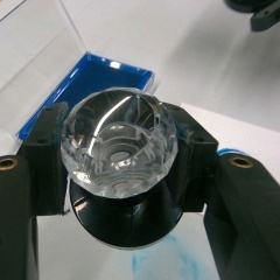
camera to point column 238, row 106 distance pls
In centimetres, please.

27.4 cm

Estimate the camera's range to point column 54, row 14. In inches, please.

10.0 in

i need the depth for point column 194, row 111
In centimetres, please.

26.8 cm

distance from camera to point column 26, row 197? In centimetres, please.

6.0 cm

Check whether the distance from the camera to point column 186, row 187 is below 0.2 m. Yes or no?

yes

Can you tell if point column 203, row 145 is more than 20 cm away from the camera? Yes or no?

no

